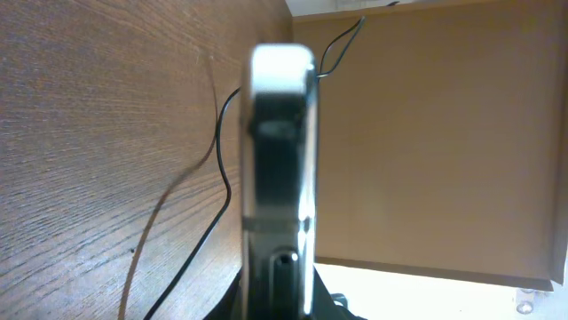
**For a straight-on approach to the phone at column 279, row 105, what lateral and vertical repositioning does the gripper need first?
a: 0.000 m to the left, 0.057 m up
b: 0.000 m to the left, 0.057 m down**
a

